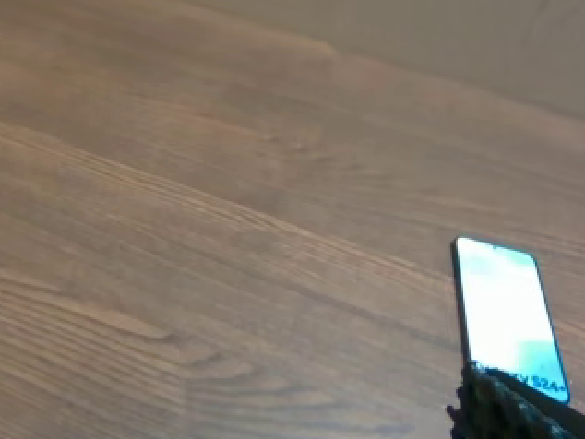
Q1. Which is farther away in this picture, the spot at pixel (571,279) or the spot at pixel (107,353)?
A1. spot at pixel (571,279)

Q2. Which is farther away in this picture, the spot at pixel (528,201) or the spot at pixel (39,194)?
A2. spot at pixel (528,201)

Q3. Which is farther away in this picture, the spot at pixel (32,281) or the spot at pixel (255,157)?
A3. spot at pixel (255,157)

